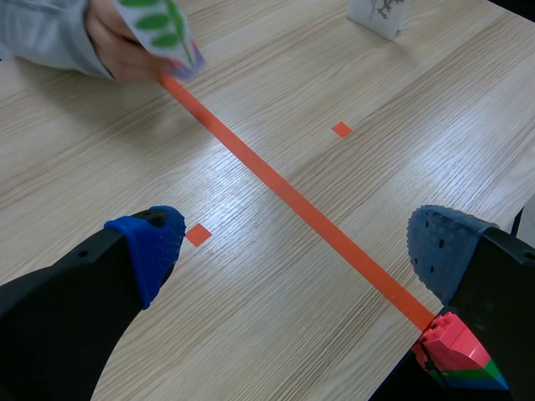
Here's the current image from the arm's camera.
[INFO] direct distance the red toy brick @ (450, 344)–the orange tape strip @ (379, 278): 8.0 cm.
